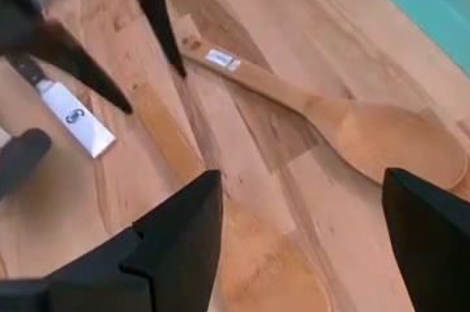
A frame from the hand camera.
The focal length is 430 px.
Measured at the fingertips, my distance to the spoon @ x=366, y=133 is 20.6 centimeters.
